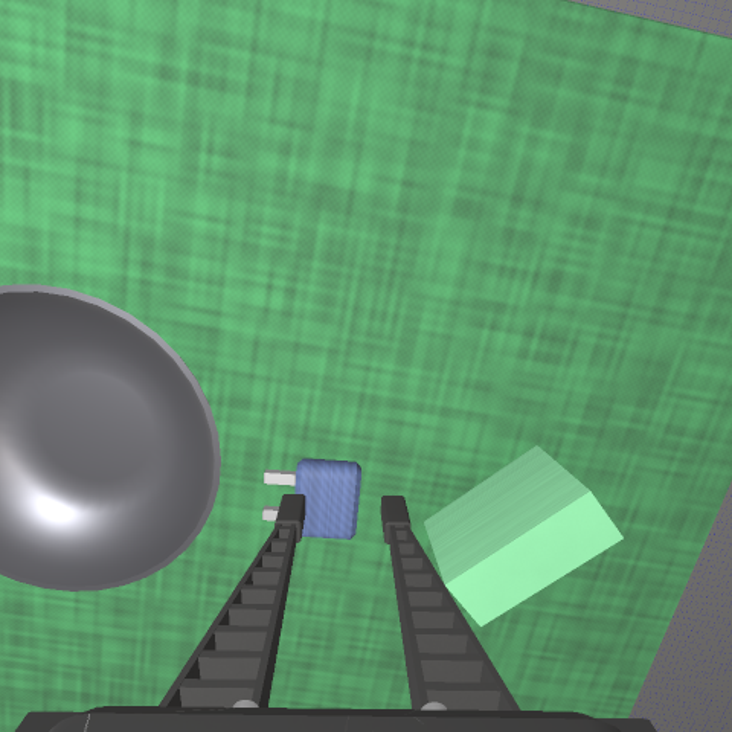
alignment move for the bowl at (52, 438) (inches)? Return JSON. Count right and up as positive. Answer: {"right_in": -6.1, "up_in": 0.2}
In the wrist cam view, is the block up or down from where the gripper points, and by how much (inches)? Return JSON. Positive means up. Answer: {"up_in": -0.9}
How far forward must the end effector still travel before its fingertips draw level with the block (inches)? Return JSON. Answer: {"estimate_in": 0.4}
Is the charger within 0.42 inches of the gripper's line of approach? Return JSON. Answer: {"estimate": false}
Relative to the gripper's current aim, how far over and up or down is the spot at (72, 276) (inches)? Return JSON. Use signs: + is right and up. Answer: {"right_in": -5.3, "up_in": 3.5}
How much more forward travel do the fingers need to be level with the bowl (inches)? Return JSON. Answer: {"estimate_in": 2.0}
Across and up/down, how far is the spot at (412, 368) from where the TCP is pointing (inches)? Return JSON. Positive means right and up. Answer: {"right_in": 1.4, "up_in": 1.6}
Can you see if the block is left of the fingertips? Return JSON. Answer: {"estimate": false}
